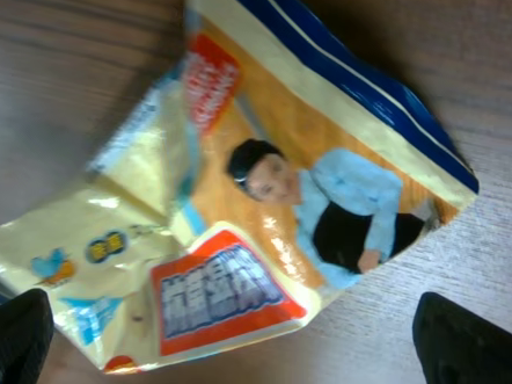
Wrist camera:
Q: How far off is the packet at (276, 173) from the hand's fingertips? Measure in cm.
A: 4.2
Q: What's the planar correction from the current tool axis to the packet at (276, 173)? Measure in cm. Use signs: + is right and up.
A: [1.4, 2.4]
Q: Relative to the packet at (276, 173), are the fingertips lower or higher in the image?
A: lower
